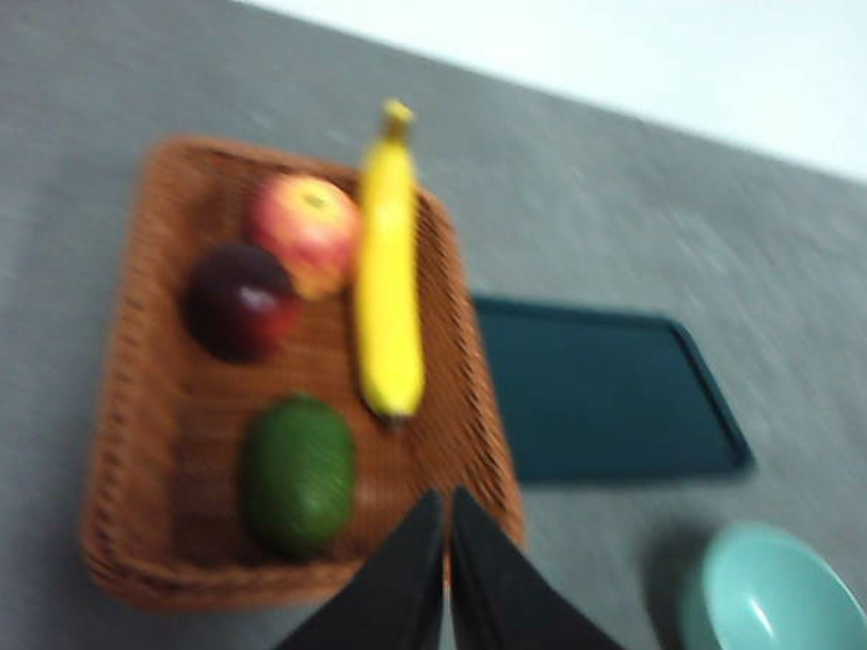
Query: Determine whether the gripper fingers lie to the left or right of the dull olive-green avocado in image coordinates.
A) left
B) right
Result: B) right
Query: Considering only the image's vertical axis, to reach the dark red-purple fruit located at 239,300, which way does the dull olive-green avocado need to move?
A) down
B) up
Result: B) up
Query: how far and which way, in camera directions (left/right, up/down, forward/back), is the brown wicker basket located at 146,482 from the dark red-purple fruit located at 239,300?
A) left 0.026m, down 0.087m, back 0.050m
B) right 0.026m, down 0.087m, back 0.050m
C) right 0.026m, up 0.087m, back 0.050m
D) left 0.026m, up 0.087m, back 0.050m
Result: A) left 0.026m, down 0.087m, back 0.050m
